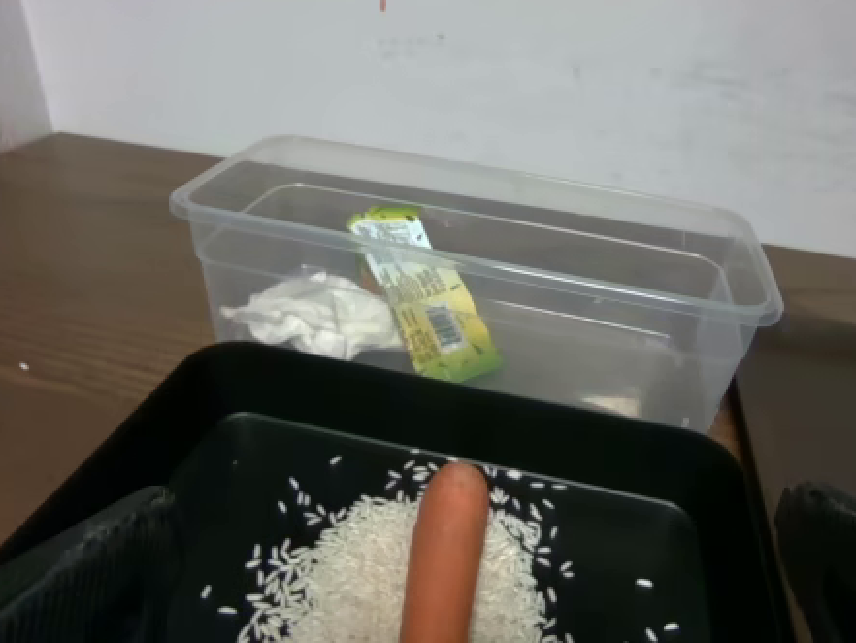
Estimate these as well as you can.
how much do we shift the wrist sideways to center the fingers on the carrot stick 1.6 centimetres to the left
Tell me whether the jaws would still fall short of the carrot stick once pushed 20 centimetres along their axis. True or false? false
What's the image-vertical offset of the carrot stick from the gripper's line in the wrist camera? 12.5 centimetres down
